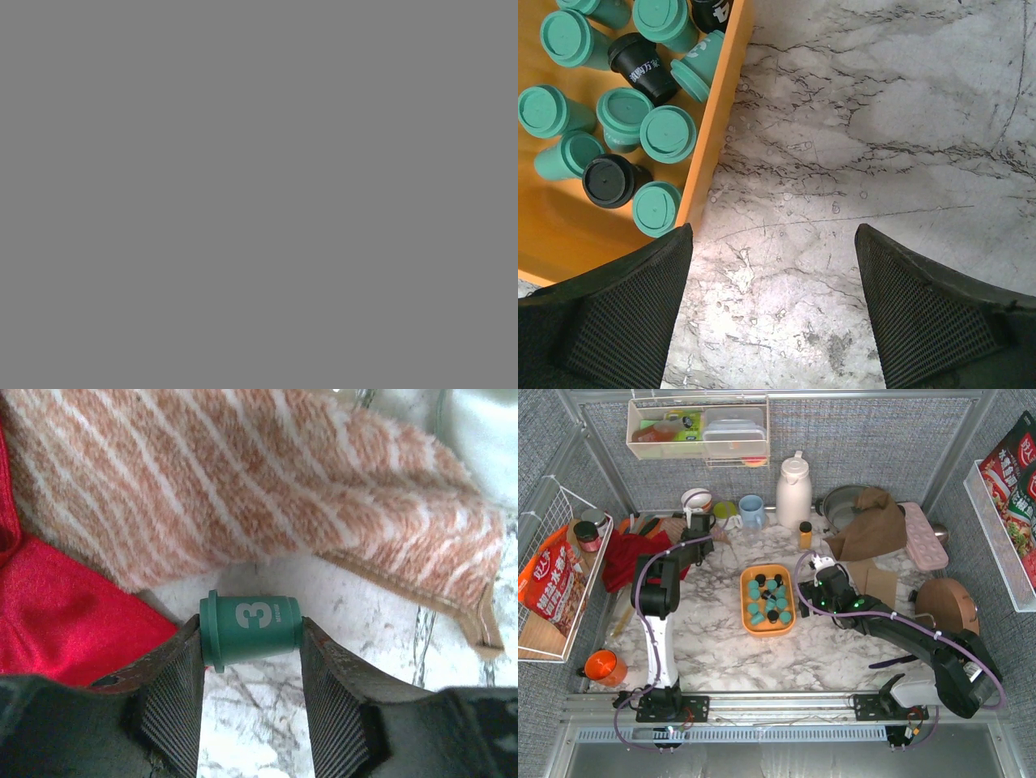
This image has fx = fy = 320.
What's the forward offset of the basket at pixel 717,121 from the fingertips along the tool axis? (in centimetres) Tell me briefly.
7.5 cm ahead.
Which side of the fingers is the basket at pixel 717,121 on, and how far over? (in centimetres) Tell me briefly.
About 3.1 cm to the left, I think.
